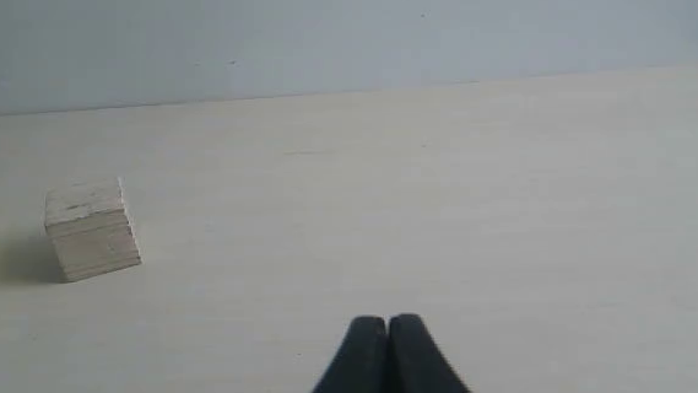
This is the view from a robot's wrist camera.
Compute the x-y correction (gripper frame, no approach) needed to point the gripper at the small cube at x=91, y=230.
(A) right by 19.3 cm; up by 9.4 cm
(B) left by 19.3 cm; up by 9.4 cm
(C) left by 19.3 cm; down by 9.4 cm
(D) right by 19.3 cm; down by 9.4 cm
(C) left by 19.3 cm; down by 9.4 cm

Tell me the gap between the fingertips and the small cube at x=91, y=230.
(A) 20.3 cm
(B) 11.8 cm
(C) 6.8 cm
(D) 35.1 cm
(D) 35.1 cm

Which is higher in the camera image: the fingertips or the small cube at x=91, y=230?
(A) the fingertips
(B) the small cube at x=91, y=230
(B) the small cube at x=91, y=230

